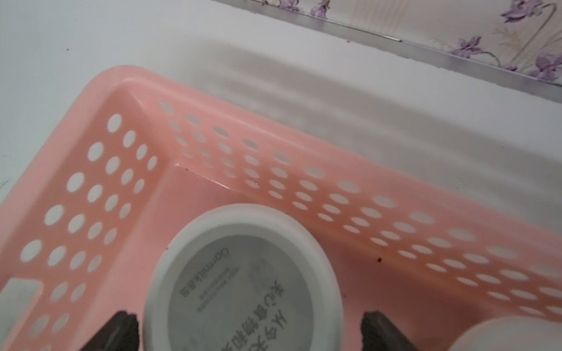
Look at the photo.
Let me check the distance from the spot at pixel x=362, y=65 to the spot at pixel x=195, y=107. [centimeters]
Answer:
16 cm
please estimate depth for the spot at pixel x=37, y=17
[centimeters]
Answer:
23 cm
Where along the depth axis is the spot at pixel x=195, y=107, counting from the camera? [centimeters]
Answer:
13 cm
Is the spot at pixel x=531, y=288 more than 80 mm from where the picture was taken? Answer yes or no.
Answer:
Yes
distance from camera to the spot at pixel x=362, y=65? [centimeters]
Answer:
24 cm
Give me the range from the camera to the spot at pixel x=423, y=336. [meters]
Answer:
0.18 m
